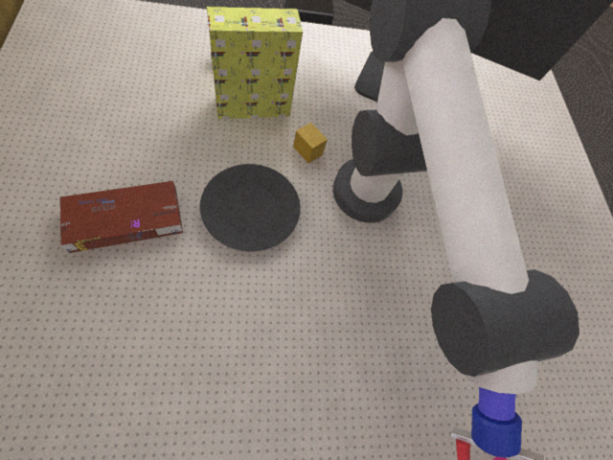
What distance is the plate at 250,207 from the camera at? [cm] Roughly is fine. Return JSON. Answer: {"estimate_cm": 71}
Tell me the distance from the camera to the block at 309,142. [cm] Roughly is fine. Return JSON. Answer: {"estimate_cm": 73}
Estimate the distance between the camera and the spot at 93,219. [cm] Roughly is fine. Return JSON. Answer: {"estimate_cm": 61}
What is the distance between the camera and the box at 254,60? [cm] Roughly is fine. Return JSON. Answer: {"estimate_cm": 67}
